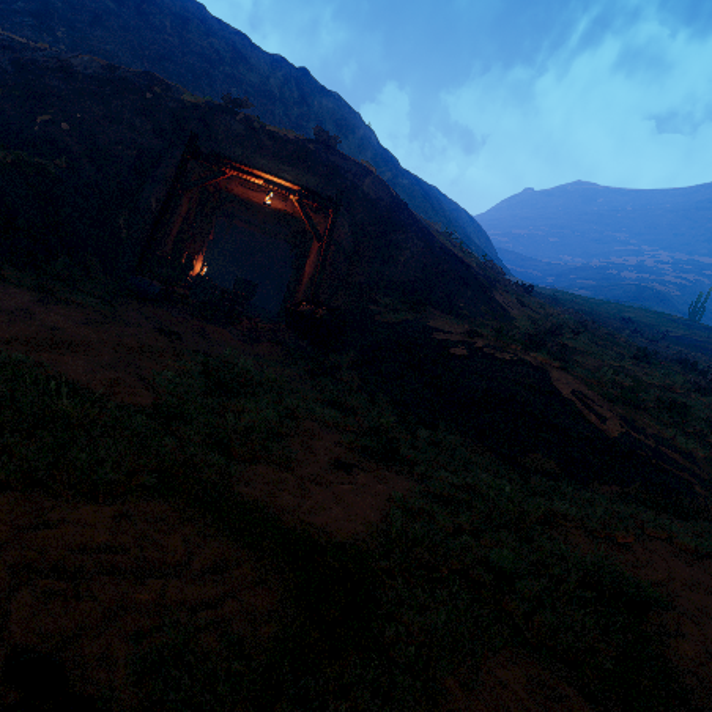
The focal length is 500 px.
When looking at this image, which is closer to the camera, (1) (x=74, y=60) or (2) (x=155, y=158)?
(2) (x=155, y=158)

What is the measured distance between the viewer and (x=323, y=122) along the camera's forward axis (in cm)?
5059

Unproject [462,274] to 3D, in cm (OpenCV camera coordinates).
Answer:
(402, -310, 2035)

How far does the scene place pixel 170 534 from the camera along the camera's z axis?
107 inches

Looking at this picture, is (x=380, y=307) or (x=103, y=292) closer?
(x=103, y=292)

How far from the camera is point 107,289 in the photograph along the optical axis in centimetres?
1318

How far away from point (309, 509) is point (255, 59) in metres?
50.5

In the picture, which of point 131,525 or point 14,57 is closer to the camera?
point 131,525

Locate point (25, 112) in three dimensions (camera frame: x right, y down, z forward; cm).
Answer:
(-1126, -825, 1658)

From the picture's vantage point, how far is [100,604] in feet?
6.48

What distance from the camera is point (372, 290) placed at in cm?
1800

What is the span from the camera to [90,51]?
32.0m

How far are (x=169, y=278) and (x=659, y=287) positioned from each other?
87.4 m

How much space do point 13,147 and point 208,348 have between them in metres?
10.2

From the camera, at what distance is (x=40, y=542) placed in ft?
7.20

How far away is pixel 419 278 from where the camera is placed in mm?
19081

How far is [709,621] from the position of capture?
4595mm

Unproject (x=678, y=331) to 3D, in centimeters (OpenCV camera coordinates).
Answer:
(2749, -194, 4677)

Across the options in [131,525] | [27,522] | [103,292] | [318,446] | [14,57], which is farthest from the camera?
[14,57]

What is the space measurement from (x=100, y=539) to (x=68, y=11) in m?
45.4

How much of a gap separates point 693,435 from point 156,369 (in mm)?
11399

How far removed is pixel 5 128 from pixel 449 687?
766 inches

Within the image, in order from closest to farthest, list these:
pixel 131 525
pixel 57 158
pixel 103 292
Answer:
pixel 131 525 → pixel 103 292 → pixel 57 158
